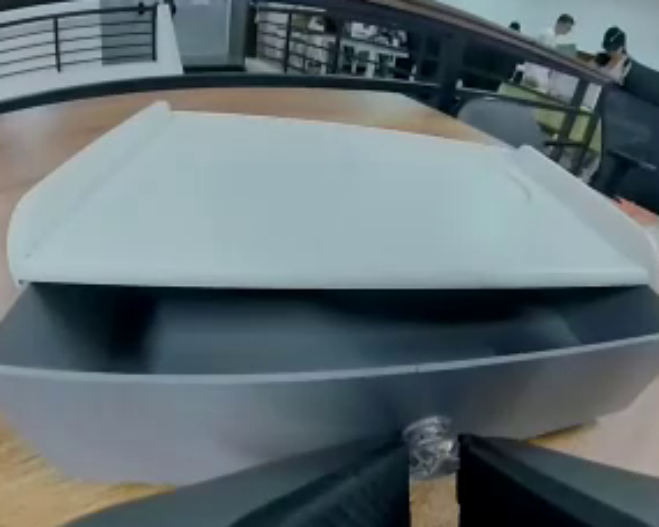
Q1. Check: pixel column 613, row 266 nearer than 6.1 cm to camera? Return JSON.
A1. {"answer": false}

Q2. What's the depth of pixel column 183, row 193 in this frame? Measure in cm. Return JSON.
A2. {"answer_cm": 14.4}

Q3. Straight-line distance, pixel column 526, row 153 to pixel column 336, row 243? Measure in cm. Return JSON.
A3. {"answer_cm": 15.3}

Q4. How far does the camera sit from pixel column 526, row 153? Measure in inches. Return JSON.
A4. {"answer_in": 7.6}

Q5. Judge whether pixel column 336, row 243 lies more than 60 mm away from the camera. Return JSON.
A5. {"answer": true}

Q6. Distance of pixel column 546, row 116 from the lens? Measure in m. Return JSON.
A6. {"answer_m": 1.911}

